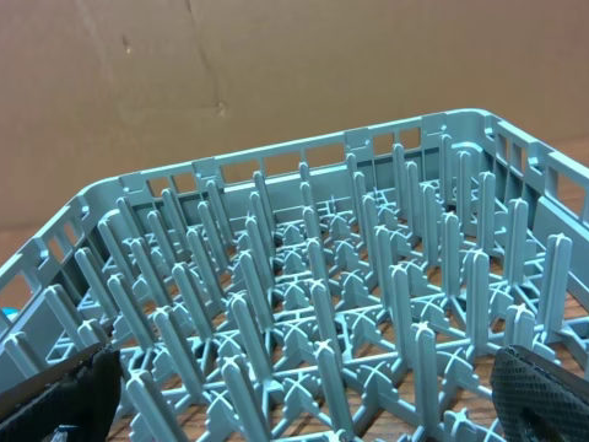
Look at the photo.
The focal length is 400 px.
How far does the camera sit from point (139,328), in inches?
I'd say 13.2 inches.
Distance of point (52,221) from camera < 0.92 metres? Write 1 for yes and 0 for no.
1
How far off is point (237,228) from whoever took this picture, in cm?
The camera is 51.3 centimetres from point (237,228).
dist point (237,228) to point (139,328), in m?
Roughly 0.203 metres.
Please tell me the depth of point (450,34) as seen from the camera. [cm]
Estimated at 51.3 centimetres.
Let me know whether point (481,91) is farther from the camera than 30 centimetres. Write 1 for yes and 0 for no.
1
